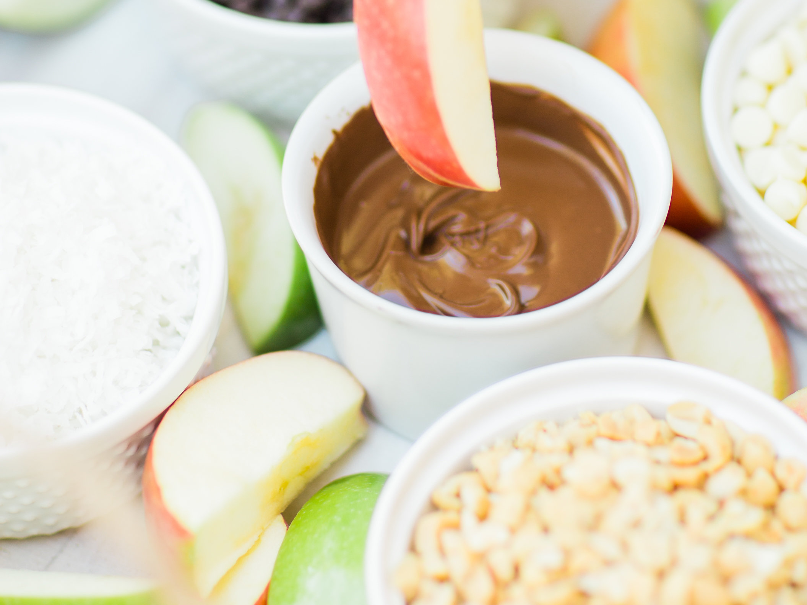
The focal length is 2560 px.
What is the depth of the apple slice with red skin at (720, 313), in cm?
55.9
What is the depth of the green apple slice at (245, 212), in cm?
56.8
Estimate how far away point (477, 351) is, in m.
0.53
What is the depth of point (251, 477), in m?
0.52
